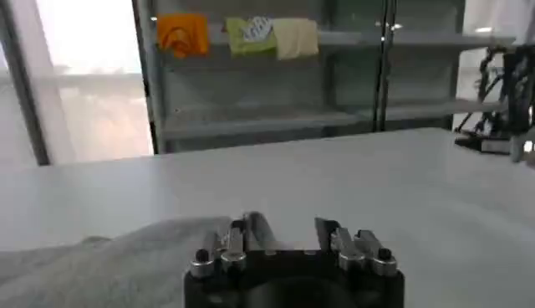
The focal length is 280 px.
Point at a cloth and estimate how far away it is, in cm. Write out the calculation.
Location: (182, 28)
Opposite edges: (157, 35), (207, 35)
Span in the image = 207 - 157 = 50 px
Real span ~ 18.0 cm
Depth = focal length * real span / span in the image = 280 * 18.0 / 50 = 100.8 cm
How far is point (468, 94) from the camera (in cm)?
195.5
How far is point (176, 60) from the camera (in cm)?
136.9
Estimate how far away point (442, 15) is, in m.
1.732
